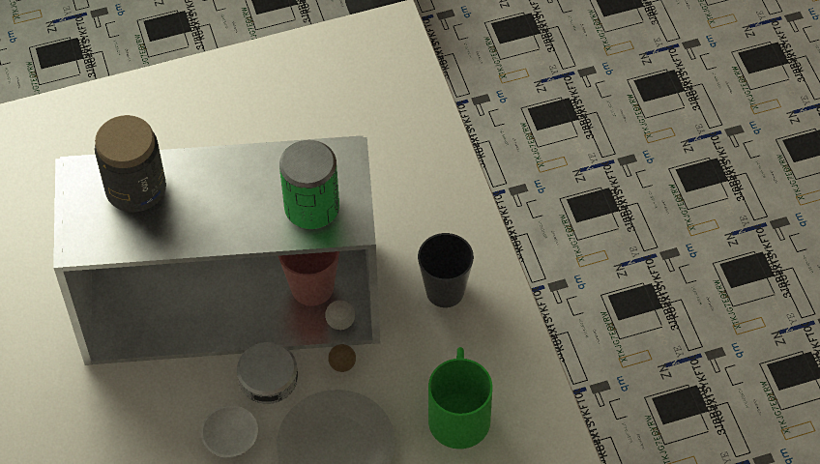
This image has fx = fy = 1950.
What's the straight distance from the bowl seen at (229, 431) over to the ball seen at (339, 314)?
Approximately 0.23 meters.

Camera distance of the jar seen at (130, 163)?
Approximately 2.51 meters.

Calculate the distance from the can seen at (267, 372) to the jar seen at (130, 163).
Approximately 0.40 meters.

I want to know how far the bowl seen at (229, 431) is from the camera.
Approximately 2.73 meters.

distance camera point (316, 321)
Approximately 2.81 meters.

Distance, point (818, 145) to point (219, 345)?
Approximately 1.77 meters.

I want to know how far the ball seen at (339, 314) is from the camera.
Approximately 2.77 meters.

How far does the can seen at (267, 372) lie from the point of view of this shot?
Approximately 2.74 meters.

